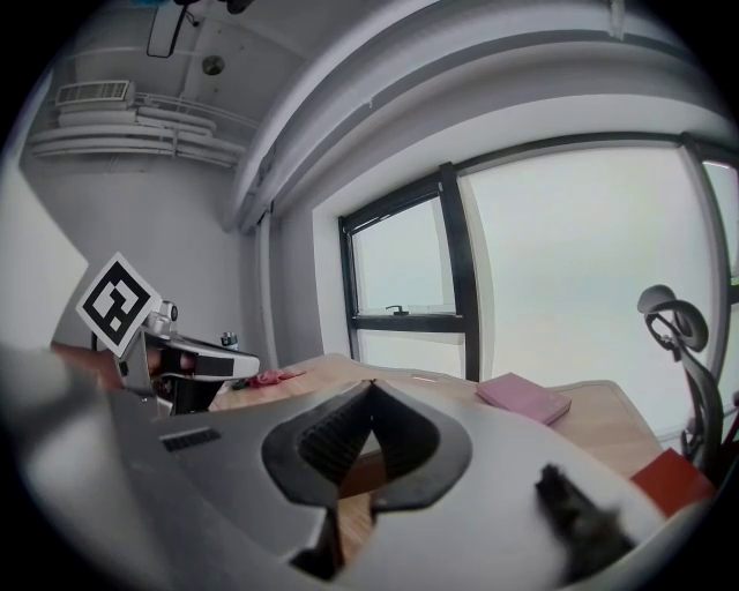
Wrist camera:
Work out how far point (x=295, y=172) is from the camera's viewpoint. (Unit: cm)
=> 115.7
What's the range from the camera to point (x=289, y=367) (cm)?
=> 88.6
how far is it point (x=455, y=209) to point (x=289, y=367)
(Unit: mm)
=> 1251
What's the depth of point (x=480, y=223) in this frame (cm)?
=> 82.2
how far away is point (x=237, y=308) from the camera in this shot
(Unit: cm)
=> 163.5
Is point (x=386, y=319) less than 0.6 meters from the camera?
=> No
